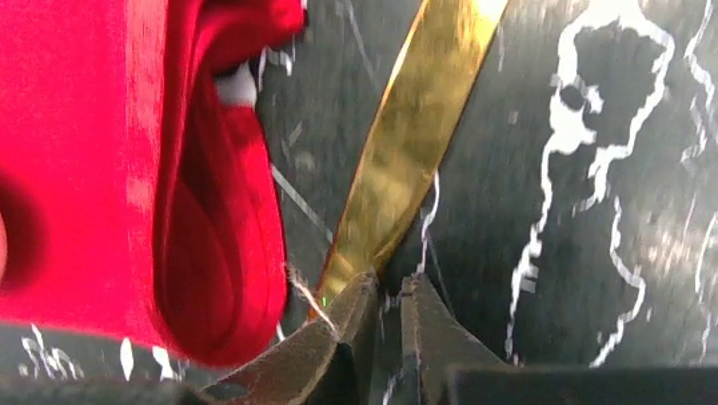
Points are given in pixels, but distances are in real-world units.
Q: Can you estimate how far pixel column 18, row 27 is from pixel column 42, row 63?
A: approximately 0.4 inches
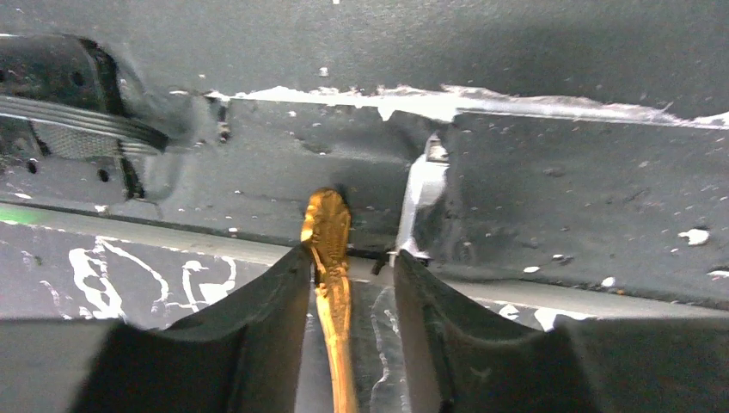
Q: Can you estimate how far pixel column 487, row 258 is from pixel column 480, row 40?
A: approximately 3.1 inches
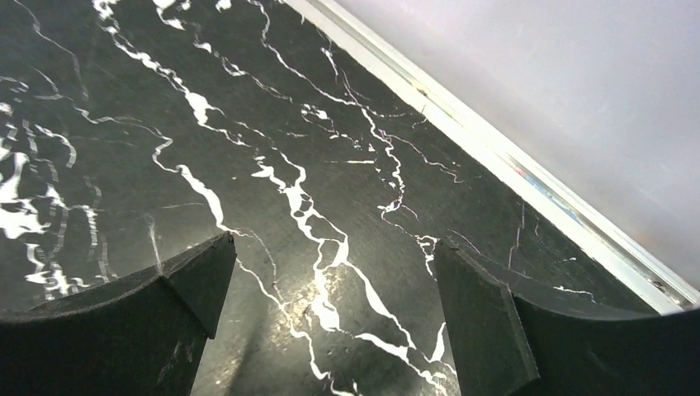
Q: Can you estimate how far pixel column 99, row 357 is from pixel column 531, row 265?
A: approximately 8.6 inches
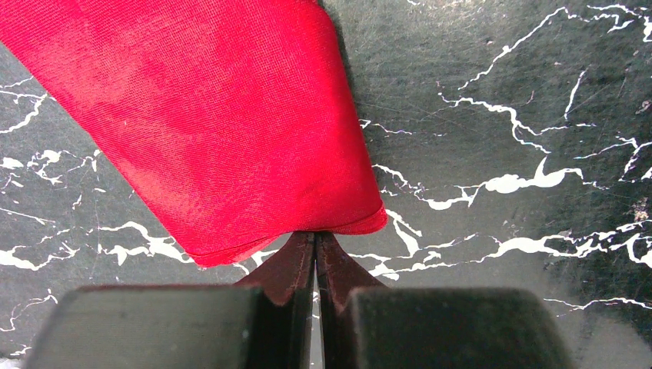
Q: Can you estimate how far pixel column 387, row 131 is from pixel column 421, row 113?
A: approximately 0.5 inches
